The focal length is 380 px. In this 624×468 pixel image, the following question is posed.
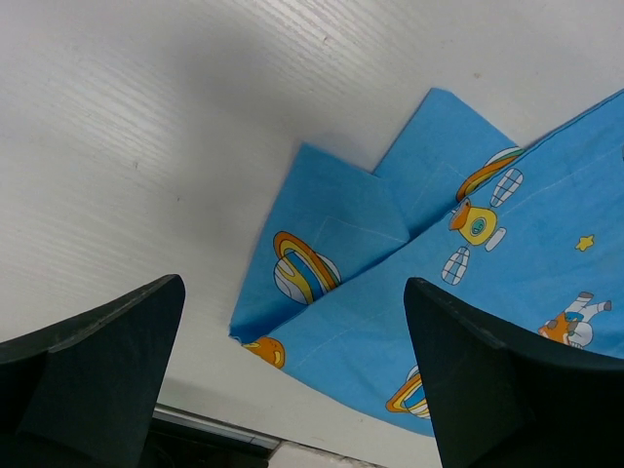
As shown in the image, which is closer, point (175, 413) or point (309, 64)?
point (309, 64)

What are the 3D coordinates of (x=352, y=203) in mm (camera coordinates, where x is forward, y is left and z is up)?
(199, -23, 19)

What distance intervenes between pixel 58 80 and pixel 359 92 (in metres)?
0.128

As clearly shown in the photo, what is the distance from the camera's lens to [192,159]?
0.179 metres

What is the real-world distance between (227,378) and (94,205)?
0.136m

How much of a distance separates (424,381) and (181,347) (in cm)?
15.7

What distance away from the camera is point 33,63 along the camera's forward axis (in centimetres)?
15.2

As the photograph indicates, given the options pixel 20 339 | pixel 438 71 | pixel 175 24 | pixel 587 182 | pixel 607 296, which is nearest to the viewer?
pixel 20 339

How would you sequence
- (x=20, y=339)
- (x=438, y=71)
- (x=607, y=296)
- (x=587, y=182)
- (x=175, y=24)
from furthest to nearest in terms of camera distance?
(x=607, y=296) → (x=587, y=182) → (x=438, y=71) → (x=175, y=24) → (x=20, y=339)

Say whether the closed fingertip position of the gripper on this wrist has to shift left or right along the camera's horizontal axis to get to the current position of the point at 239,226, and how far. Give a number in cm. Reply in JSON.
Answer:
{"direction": "left", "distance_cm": 3.0}

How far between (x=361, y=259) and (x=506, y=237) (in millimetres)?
88

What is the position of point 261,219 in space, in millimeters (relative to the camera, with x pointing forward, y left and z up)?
(198, 24, 10)

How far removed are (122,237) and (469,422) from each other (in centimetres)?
17.3

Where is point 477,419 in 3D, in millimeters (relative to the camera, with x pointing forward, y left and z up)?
(87, -39, -41)

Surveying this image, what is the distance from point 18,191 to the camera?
0.175 metres

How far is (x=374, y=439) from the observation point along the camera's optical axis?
301 mm

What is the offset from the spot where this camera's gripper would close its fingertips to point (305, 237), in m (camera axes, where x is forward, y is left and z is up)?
(0.056, -0.004, 0.018)

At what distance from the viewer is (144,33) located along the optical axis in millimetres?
152

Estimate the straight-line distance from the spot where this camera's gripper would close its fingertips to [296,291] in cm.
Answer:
7.3

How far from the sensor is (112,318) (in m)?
0.097

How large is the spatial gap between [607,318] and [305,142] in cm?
25.4

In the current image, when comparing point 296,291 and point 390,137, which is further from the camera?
point 296,291

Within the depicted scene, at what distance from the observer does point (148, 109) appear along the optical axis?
6.53 inches

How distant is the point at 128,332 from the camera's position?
0.104 meters

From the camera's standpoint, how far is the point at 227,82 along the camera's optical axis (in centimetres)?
16.5

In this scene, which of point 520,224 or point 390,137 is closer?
point 390,137

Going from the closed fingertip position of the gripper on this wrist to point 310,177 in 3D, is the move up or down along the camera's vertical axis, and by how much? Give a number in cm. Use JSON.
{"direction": "up", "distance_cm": 4.8}
